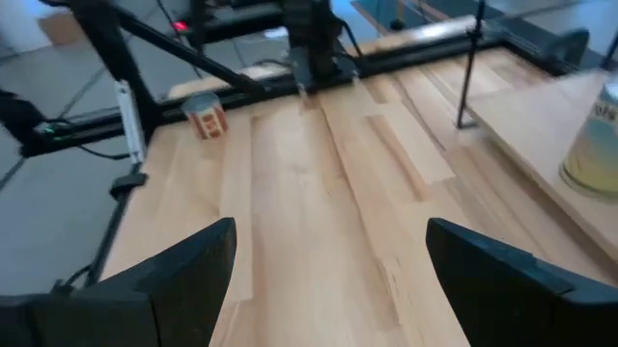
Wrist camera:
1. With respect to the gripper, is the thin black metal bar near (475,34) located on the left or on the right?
right
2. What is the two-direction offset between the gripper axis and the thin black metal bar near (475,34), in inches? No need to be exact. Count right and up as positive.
[8, 3]
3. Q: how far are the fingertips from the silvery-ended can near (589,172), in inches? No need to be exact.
12
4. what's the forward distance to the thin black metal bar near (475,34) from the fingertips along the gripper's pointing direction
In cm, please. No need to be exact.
33
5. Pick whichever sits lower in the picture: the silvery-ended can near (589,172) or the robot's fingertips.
the robot's fingertips
